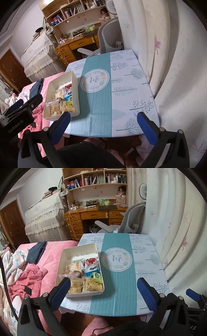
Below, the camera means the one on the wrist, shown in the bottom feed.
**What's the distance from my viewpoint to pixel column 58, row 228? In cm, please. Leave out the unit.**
135.9

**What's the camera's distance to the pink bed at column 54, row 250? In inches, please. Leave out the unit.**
32.8

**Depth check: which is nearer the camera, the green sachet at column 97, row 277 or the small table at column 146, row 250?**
green sachet

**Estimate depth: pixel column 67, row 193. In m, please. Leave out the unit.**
1.047

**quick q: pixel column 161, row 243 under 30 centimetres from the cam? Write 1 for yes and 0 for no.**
0

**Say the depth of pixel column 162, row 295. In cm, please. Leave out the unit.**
6.4

